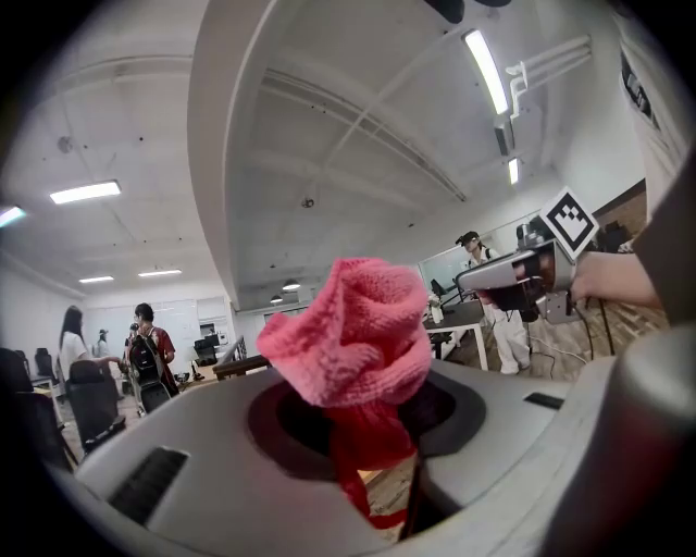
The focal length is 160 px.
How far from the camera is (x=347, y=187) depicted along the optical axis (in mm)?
3161

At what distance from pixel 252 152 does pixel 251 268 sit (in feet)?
14.260

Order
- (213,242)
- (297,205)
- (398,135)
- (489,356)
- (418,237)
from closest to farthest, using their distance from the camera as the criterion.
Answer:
(213,242) < (489,356) < (398,135) < (297,205) < (418,237)

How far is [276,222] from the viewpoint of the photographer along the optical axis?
11.564 ft

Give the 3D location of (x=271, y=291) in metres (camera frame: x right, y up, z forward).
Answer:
(-3.597, -0.746, 6.079)

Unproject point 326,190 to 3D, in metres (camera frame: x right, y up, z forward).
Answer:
(-0.690, 1.654, 3.079)

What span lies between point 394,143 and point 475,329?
8.953 feet

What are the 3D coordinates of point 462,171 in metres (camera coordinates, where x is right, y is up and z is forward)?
(2.387, 2.379, 3.122)

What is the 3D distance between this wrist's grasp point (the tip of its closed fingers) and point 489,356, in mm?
2615

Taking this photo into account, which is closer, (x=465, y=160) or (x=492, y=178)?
(x=465, y=160)

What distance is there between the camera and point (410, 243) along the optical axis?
233.45 inches

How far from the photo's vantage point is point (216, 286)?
401.0cm

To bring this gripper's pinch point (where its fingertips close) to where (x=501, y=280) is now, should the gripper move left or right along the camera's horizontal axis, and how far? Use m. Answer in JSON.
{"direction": "right", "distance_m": 0.157}

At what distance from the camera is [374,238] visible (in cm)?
586.3

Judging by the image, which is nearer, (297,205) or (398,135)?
(398,135)

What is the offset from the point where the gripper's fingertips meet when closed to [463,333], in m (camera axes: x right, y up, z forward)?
(2.075, -1.186, 2.784)

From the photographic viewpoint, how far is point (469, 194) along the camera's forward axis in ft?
13.724

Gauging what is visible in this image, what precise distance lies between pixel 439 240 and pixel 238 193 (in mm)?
5652

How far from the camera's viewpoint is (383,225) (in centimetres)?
514.2

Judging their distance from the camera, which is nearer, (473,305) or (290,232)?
(473,305)

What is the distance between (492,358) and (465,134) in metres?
3.632

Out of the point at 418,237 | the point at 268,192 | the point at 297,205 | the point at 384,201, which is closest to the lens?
the point at 268,192

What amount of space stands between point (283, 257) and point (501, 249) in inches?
267.53

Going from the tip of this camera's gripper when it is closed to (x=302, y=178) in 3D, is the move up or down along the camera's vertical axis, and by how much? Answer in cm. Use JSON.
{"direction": "up", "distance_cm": 173.2}

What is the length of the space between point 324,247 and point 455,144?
455.1 centimetres

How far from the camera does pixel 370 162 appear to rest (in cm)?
264.7

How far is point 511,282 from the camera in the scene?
14.9 centimetres
